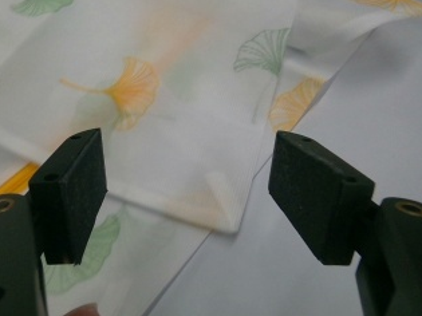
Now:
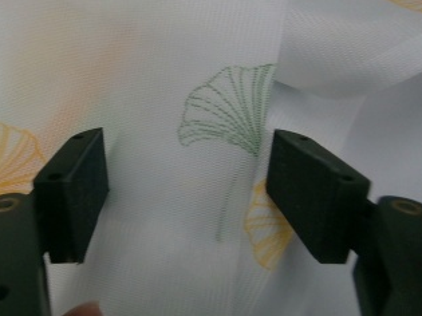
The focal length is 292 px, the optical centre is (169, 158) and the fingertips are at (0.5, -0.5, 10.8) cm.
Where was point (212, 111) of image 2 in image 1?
[254, 53]
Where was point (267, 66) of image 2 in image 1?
[286, 29]
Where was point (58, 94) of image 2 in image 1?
[164, 45]
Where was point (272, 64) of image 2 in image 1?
[288, 28]
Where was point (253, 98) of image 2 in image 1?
[278, 46]
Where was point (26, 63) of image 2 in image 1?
[146, 28]
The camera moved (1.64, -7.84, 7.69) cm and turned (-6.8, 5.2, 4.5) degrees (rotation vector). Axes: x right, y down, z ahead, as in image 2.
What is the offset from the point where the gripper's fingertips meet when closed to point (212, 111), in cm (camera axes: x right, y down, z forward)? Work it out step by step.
In image 1: (254, 53)
Lens distortion: small
With the camera's turn undone = (254, 53) rotated by (6.8, -5.2, -4.5) degrees = (220, 9)
Shift in y = 9 - 111 = -102 px
Pixels from centre = 9 - 158 = -149 px
Depth = (focal length * move down - pixels from centre * move ahead) / shift = (292 * (-7.84) - (-149) * 7.69) / (-102) = (-2289.28 - (-1145.81)) / (-102) = -1143.47 / (-102) = 11.2 cm
Right of the camera = (x - centre x) * depth / focal length = (212 - 169) * 11.2 / 292 = 1.6 cm
Down from the camera = (y - centre y) * depth / focal length = (111 - 158) * 11.2 / 292 = -1.8 cm
From the fingertips = (right, down, depth) - fingertips = (1.6, -1.8, 11.2) - (0.5, -0.5, 10.8) = (1.1, -1.3, 0.4) cm
Between the fingers? maybe
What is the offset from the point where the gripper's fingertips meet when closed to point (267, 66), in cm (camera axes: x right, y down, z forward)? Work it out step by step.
In image 1: (286, 29)
Lens distortion: small
With the camera's turn undone = (286, 29) rotated by (6.8, -5.2, -4.5) degrees = (251, -18)
Shift in y = -18 - 66 = -84 px
Pixels from centre = -18 - 158 = -176 px
Depth = (focal length * move down - pixels from centre * move ahead) / shift = (292 * (-7.84) - (-176) * 7.69) / (-84) = (-2289.28 - (-1353.44)) / (-84) = -935.84 / (-84) = 11.1 cm
Right of the camera = (x - centre x) * depth / focal length = (267 - 169) * 11.1 / 292 = 3.7 cm
Down from the camera = (y - centre y) * depth / focal length = (66 - 158) * 11.1 / 292 = -3.5 cm
From the fingertips = (right, down, depth) - fingertips = (3.7, -3.5, 11.1) - (0.5, -0.5, 10.8) = (3.2, -3.0, 0.3) cm
Between the fingers? no
